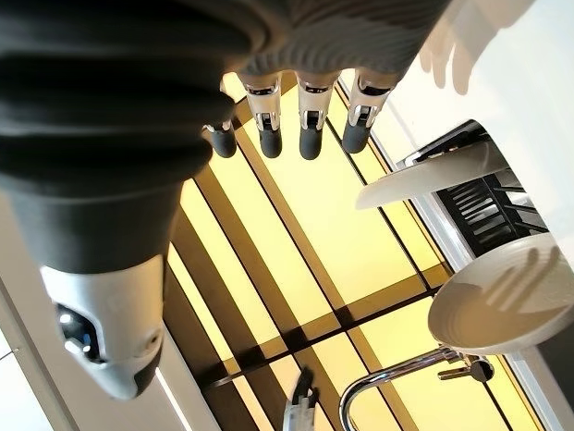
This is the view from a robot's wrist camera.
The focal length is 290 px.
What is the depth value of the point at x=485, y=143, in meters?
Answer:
about 0.253 m
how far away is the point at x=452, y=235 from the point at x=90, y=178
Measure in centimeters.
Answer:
about 61.6 cm
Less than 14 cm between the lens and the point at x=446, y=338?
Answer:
no
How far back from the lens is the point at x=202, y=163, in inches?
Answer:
about 2.4 in
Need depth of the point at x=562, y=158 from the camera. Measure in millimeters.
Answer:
about 96 mm
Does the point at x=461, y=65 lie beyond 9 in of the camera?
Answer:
no
